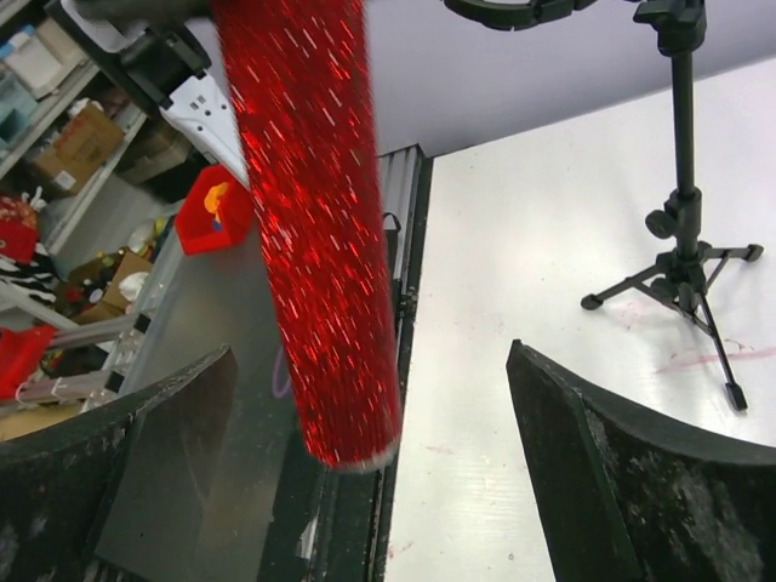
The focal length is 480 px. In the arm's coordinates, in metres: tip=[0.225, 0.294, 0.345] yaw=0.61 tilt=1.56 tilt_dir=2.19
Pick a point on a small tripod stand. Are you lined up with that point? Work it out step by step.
Small tripod stand: pixel (680, 284)
Going straight down, the gripper lands at: (371, 356)
Error right in the image: about 0.152 m
Error up in the image: about 0.167 m
Image right, in the arm's axes = (cos(yaw), sin(yaw)) = (cos(0.61), sin(0.61)) = (0.820, 0.573)
Image up, in the arm's axes = (-sin(yaw), cos(yaw)) = (-0.573, 0.820)
Move = error right * image right + error up * image up = 0.152 * (0.820, 0.573) + 0.167 * (-0.573, 0.820) = (0.029, 0.224) m
Target = tip + move = (0.225, 0.294) + (0.029, 0.224) = (0.254, 0.518) m
Length of the move = sqrt(0.029^2 + 0.224^2) = 0.226 m
Lined up (within 0.02 m)? 0.226 >= 0.02, so no
